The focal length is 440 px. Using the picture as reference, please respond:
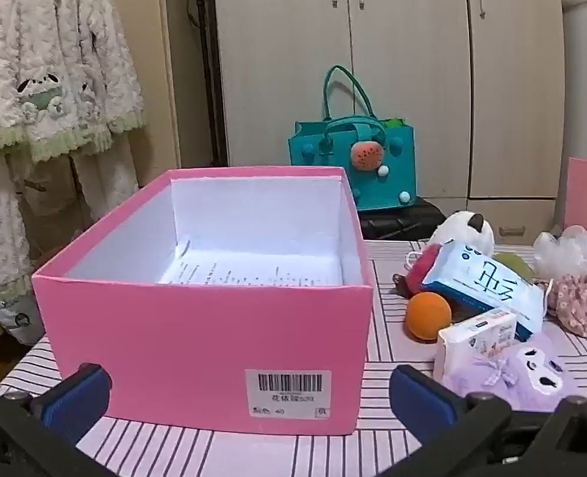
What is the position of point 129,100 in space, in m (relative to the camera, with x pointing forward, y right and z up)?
(1.088, -0.435, 0.383)

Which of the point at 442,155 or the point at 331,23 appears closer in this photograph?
the point at 331,23

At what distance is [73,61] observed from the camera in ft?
3.047

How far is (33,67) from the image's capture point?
0.789 m

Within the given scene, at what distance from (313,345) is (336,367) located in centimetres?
2.0

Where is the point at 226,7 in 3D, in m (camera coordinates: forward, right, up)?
(1.045, -0.161, 0.619)

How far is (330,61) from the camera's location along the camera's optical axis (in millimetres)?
1111

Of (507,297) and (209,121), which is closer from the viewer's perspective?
(507,297)

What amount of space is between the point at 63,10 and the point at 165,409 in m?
1.037

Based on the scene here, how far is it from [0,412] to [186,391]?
189 millimetres

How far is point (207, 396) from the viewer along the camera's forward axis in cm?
25.4

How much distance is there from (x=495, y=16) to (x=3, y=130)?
1293 mm

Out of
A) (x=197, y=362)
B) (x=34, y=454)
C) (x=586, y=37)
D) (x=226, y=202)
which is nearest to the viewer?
(x=34, y=454)

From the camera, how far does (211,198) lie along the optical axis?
0.505m

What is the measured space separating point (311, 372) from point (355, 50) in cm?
105.3

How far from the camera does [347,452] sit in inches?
9.85

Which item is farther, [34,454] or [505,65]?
[505,65]

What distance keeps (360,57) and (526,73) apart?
526 millimetres

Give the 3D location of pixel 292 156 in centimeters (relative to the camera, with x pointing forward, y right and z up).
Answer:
(100.4, 0.0, 19.0)

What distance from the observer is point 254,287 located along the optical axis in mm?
222

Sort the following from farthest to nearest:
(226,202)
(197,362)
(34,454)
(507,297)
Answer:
1. (226,202)
2. (507,297)
3. (197,362)
4. (34,454)

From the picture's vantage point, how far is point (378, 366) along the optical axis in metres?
0.333

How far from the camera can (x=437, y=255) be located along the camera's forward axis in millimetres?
418
